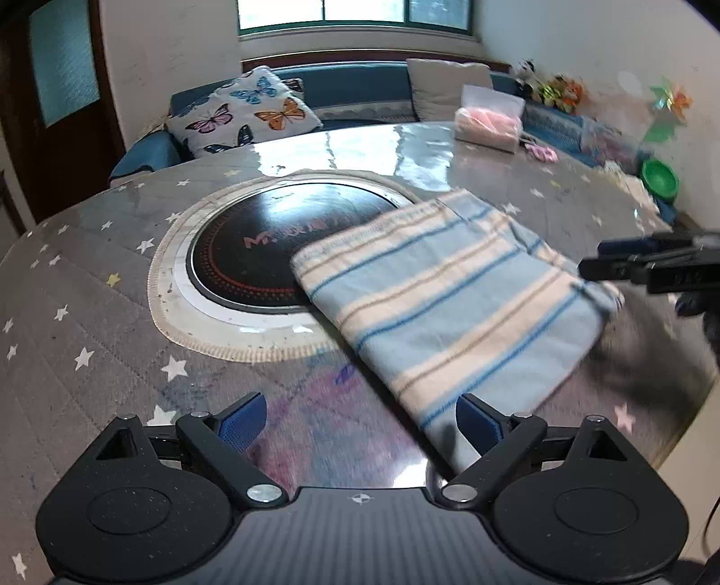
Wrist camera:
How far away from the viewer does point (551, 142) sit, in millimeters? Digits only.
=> 1585
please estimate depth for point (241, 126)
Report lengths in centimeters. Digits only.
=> 123.8
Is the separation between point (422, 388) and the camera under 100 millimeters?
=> No.
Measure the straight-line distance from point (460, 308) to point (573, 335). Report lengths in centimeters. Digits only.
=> 9.1
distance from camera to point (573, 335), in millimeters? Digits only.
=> 214
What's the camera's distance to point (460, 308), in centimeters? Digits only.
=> 23.6
